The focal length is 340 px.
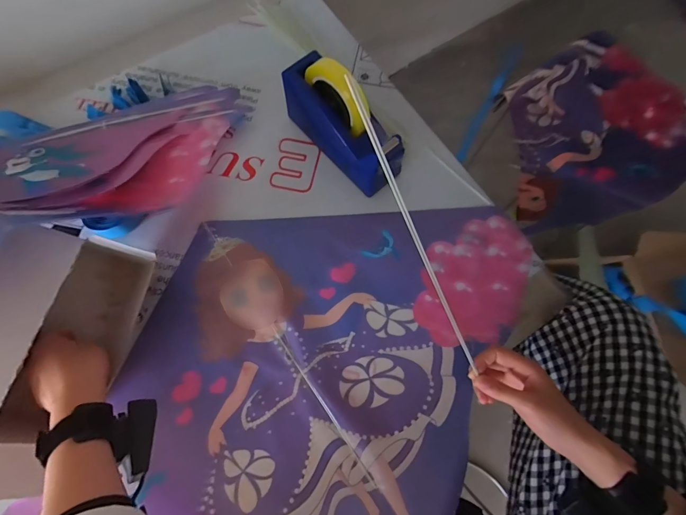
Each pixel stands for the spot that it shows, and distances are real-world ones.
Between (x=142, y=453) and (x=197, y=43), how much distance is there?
0.689 metres

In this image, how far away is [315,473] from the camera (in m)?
0.423

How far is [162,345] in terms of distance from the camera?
468 millimetres

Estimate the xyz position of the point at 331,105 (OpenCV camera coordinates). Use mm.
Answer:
(-17, -216, 480)

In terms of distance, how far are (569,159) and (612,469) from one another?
1.682ft

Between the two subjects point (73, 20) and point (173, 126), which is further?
point (73, 20)

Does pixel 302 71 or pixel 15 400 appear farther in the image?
pixel 302 71

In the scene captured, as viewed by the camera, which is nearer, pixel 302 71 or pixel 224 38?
pixel 302 71

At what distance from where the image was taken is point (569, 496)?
370 millimetres

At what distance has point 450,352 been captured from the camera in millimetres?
461

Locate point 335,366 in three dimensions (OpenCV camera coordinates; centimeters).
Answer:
(-1.0, 14.8, 45.8)

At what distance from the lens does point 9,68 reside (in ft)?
1.975

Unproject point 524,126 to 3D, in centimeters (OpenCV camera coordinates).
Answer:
(35.1, -25.2, 65.2)

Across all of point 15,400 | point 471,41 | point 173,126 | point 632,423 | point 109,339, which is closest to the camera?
point 15,400

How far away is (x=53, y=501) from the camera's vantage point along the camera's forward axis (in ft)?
0.848

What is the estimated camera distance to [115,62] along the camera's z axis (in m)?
0.679

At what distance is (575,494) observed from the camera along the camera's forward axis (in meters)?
0.367

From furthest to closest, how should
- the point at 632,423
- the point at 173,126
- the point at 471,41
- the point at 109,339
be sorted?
the point at 471,41, the point at 173,126, the point at 109,339, the point at 632,423

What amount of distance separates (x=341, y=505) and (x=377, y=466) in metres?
0.062

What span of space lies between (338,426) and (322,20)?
2.297 feet

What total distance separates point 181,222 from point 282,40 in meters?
0.409

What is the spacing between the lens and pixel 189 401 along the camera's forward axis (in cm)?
44.6

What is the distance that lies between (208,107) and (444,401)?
56.1 cm
